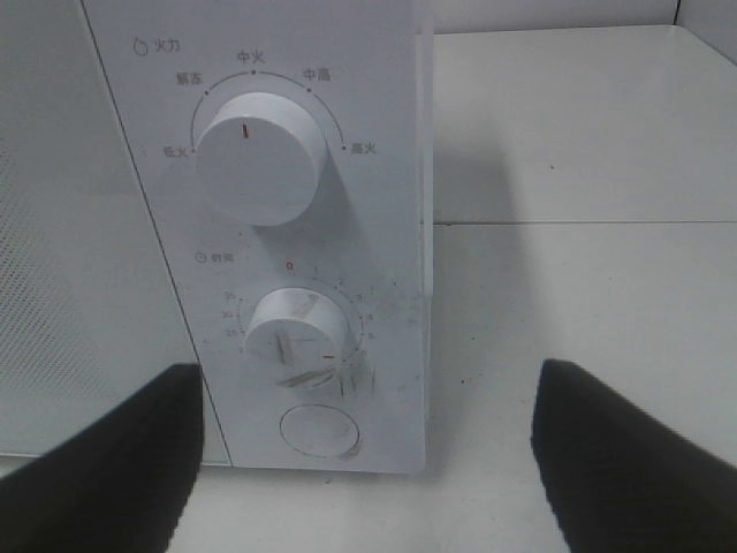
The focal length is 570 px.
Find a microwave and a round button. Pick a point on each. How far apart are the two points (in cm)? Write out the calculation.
Microwave: at (215, 164), depth ≈ 16.7 cm
Round button: at (318, 431), depth ≈ 25.7 cm
Offset in the image plane ≈ 10.7 cm
Depth offset = 25.7 - 16.7 = 9.0 cm
Distance = sqrt(offset in the image plane^2 + depth offset^2) = sqrt(10.7^2 + 9.0^2) = 14.0 cm
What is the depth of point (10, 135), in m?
0.189
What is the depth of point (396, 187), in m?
0.184
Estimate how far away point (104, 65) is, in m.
0.171
